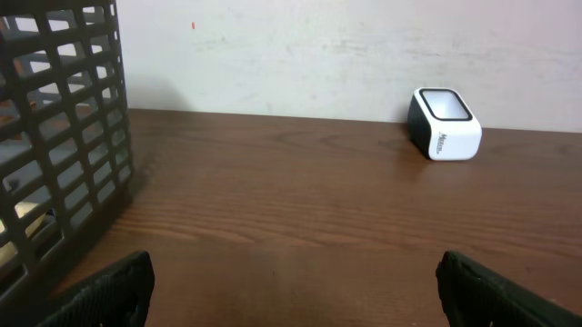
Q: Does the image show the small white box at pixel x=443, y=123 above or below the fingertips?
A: above
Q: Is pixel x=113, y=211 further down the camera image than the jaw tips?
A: no
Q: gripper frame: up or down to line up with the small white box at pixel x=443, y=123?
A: down
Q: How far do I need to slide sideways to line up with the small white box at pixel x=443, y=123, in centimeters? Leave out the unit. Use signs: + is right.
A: 23.6
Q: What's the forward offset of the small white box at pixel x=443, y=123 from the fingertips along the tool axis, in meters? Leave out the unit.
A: 0.375
